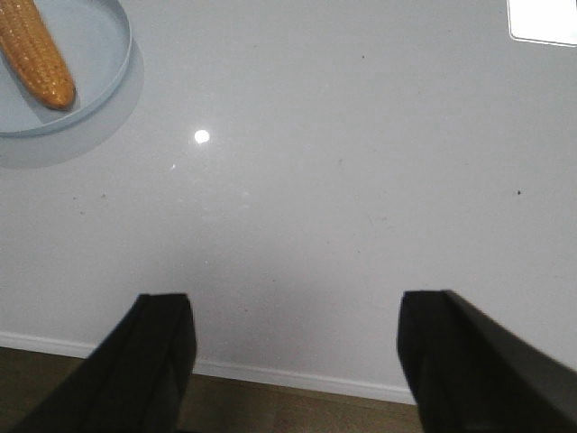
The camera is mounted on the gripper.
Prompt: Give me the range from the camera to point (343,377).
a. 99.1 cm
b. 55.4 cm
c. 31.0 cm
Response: c.

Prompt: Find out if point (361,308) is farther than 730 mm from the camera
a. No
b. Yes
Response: a.

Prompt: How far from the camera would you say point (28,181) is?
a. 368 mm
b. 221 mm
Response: a.

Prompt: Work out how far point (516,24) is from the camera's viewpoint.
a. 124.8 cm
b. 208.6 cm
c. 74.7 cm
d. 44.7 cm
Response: d.

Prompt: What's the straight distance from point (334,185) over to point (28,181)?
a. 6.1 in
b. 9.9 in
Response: b.

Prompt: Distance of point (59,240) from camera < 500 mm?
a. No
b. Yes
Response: b.

